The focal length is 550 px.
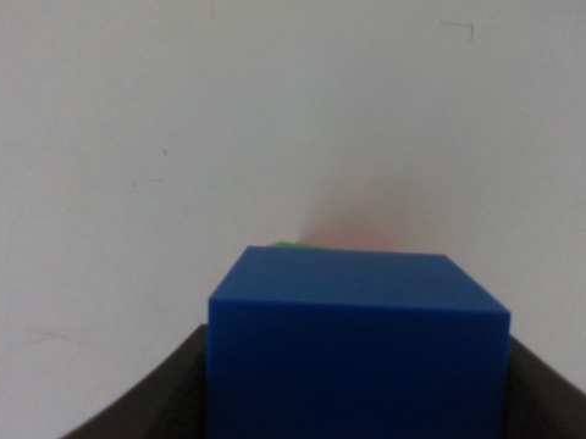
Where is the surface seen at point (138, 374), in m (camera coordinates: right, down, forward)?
(-0.067, 0.067, 0.240)

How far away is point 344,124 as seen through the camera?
24.6 centimetres

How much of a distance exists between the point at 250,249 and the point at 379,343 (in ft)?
0.211

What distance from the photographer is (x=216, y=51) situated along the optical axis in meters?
0.247

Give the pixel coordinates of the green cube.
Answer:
(288, 251)

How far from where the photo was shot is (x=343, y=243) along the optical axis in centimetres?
24.3

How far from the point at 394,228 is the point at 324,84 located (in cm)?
7.2

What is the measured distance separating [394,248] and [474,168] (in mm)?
51

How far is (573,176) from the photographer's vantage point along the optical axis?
0.806 feet

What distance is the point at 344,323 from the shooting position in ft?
0.325

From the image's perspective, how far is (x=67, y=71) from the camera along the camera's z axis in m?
0.246

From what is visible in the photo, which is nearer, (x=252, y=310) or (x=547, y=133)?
(x=252, y=310)

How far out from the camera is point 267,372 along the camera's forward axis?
100mm

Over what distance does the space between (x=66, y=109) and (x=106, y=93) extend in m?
0.019

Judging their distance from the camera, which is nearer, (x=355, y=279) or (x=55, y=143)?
(x=355, y=279)

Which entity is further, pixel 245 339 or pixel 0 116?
pixel 0 116

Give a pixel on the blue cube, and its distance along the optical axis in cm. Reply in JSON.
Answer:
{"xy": [358, 342], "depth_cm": 9.9}

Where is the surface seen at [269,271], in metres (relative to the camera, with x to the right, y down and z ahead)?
(-0.005, 0.012, 0.128)

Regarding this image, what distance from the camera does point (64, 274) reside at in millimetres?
242
